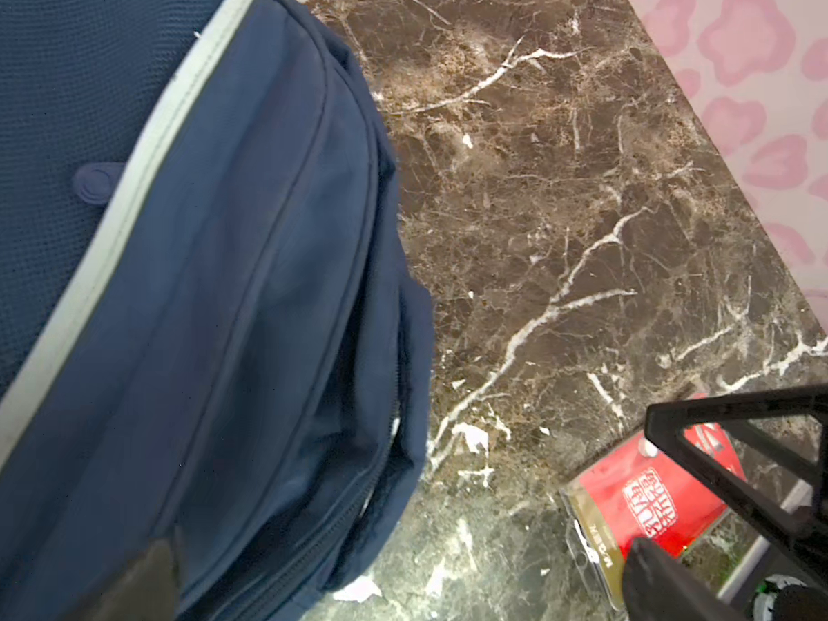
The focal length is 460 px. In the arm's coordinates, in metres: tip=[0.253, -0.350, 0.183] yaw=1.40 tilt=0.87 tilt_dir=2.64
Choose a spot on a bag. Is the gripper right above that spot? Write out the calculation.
Bag: at (91, 343)
Where the gripper would land: (297, 524)
Gap right in the picture ~ -0.075 m
Gap up in the picture ~ 0.055 m
Picture right, in the arm's axes = (cos(yaw), sin(yaw)) = (cos(1.40), sin(1.40)) = (0.170, 0.985)
Picture up, in the arm's axes = (-sin(yaw), cos(yaw)) = (-0.985, 0.170)
Move = gap right * picture right + gap up * picture up = -0.075 * (0.170, 0.985) + 0.055 * (-0.985, 0.170) = (-0.067, -0.065) m
Target = tip + move = (0.253, -0.350) + (-0.067, -0.065) = (0.186, -0.415) m
Length of the move = sqrt((-0.067)**2 + (-0.065)**2) = 0.093 m
Lined up (within 0.02 m)? 0.093 >= 0.02, so no
